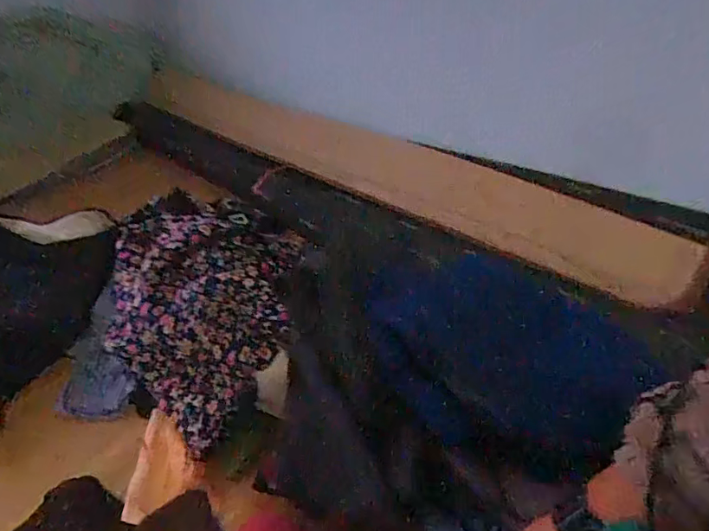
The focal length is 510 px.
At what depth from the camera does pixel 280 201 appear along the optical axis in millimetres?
1323

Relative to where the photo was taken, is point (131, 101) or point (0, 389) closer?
point (0, 389)

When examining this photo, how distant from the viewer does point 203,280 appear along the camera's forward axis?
81.4 cm

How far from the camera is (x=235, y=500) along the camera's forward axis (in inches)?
29.32

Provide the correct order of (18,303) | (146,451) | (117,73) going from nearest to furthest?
(146,451) → (18,303) → (117,73)

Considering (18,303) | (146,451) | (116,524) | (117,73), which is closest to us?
(116,524)

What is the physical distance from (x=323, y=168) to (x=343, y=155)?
0.253ft

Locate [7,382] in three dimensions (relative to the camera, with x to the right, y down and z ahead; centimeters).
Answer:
(-59.8, 20.2, 85.3)

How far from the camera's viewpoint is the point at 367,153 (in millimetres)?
1159

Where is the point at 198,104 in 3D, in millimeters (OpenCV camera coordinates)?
(-345, -356, 1108)

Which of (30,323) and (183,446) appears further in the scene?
(30,323)

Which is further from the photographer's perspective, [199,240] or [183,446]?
[199,240]

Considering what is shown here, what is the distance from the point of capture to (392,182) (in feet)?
3.99

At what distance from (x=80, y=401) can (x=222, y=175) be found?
2.057 feet

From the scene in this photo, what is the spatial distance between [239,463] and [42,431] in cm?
36.0

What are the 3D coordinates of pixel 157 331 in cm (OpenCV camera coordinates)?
(-31.6, 10.5, 80.0)

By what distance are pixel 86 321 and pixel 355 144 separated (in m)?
0.65

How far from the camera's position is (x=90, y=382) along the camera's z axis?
88.4cm

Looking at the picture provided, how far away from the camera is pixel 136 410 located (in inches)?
34.24

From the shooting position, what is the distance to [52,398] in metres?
0.87

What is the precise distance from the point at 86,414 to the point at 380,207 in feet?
2.57

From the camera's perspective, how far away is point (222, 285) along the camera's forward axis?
0.83 meters

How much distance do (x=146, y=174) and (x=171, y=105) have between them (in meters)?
0.21
